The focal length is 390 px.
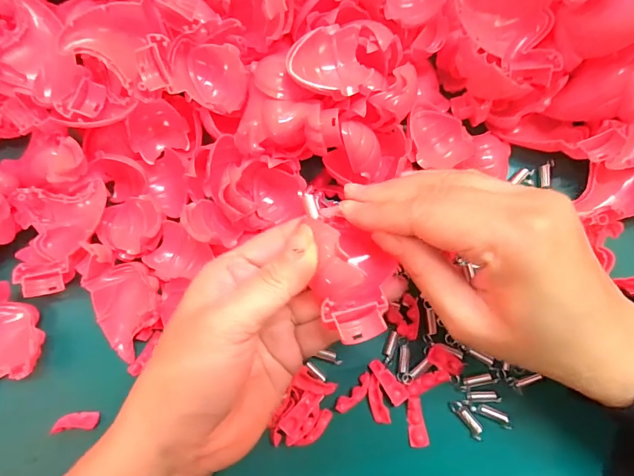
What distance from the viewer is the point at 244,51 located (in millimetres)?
246

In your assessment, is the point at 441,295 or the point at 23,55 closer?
the point at 441,295

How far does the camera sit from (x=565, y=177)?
291 millimetres

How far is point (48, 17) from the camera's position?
232 millimetres

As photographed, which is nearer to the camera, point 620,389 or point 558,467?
point 620,389

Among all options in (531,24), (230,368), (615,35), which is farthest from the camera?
(531,24)

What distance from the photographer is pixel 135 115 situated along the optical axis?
0.248 m

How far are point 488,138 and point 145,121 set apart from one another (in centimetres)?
23.7

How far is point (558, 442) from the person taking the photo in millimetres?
244

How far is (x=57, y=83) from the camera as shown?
244 mm

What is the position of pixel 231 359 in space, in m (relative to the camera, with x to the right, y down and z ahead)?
(-0.036, 0.051, 0.163)

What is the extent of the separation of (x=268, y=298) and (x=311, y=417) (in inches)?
4.59

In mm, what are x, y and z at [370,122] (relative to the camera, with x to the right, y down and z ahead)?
(35, -76, 256)

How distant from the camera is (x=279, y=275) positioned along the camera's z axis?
172 mm

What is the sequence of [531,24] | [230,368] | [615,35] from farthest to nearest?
1. [531,24]
2. [615,35]
3. [230,368]

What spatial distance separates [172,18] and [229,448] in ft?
0.810

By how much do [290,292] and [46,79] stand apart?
21.5 centimetres

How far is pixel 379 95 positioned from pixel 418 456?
0.735 feet

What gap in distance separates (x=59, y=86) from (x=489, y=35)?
0.275 metres

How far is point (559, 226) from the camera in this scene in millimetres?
153

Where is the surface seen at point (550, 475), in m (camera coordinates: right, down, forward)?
(0.141, 0.144, 0.238)

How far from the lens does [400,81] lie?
23.9cm
